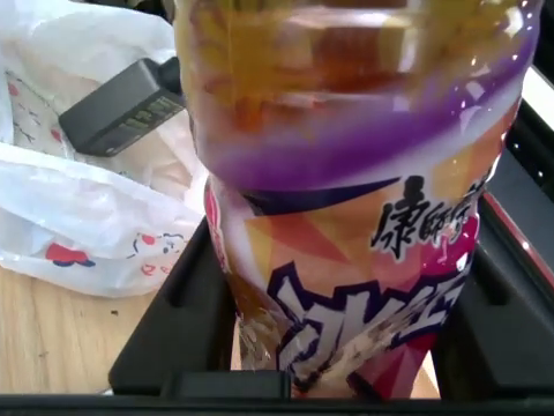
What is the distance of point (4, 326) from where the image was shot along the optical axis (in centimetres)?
20.5

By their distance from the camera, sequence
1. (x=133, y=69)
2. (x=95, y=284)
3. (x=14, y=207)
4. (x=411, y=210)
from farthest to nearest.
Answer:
(x=133, y=69)
(x=95, y=284)
(x=14, y=207)
(x=411, y=210)

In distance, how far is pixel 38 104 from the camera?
33.6cm

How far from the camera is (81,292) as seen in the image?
0.828 ft

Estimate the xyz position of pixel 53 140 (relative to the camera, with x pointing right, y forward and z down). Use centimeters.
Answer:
(-18.9, 33.1, -5.7)

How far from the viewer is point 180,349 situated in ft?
0.224

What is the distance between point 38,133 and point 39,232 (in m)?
0.139

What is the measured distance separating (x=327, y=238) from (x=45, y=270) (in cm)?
22.1

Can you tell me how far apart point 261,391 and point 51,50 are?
1.235 feet

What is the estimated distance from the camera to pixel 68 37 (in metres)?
0.335

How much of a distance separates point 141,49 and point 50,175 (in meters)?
0.248

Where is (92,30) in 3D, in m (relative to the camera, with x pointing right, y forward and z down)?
(-0.165, 0.347, -0.159)

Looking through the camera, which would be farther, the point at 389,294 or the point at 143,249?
the point at 143,249

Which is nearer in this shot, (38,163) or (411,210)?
(411,210)

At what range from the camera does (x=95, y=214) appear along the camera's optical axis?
232 millimetres

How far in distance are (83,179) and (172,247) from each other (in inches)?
3.33

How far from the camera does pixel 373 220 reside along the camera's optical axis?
64 mm

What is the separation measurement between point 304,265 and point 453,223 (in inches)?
1.12

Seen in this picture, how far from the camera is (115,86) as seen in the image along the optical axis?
1.092ft

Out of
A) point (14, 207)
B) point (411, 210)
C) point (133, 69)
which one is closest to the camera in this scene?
point (411, 210)

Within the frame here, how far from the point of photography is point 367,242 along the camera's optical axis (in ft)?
0.215

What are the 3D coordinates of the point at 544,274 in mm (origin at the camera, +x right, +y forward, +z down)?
(1573, 2137, 392)
